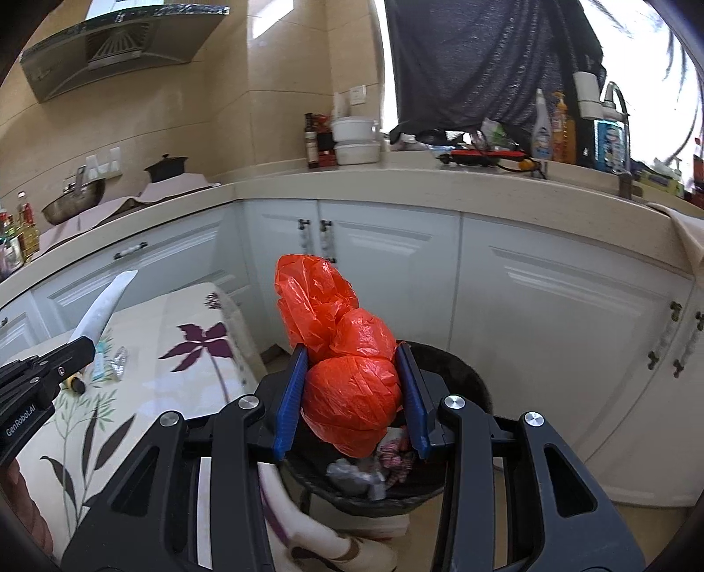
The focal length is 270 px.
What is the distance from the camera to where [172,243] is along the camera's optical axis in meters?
0.703

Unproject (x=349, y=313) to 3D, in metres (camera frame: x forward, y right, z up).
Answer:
(0.116, -0.002, -0.012)

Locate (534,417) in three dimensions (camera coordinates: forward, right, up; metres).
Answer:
(0.062, 0.056, -0.041)

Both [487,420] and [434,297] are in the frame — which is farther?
[434,297]

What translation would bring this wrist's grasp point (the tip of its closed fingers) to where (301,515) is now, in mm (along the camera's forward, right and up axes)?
(15, -40, -135)

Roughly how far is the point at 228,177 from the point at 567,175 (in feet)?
4.291

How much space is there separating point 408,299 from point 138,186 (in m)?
1.283

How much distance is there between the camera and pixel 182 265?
2.460 ft

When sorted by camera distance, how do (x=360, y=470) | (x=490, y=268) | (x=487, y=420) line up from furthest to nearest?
(x=490, y=268) > (x=360, y=470) > (x=487, y=420)

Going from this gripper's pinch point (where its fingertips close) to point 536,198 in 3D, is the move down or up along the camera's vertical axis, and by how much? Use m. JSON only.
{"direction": "up", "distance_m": 0.149}

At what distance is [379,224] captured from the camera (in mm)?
520

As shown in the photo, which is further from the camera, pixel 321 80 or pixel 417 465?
pixel 321 80

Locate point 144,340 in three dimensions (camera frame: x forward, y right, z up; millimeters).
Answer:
(327, -329, -89)

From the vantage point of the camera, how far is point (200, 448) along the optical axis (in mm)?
60

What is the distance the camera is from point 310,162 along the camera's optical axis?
996 mm

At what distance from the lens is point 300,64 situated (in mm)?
884

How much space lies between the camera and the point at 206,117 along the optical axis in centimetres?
106.2

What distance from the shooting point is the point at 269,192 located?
2.274 ft

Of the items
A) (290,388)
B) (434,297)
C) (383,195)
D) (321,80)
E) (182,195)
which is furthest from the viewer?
(321,80)

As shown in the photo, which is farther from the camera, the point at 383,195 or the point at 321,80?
the point at 321,80

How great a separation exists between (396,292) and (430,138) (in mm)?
655

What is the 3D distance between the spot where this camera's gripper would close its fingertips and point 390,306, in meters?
0.467

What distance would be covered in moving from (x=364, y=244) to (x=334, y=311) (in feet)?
1.507

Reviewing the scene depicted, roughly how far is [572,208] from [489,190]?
0.401ft

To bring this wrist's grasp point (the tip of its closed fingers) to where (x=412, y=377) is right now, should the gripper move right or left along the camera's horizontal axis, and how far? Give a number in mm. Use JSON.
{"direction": "right", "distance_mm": 20}

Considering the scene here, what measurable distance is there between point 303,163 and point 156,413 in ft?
3.491

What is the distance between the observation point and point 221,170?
3.658 feet
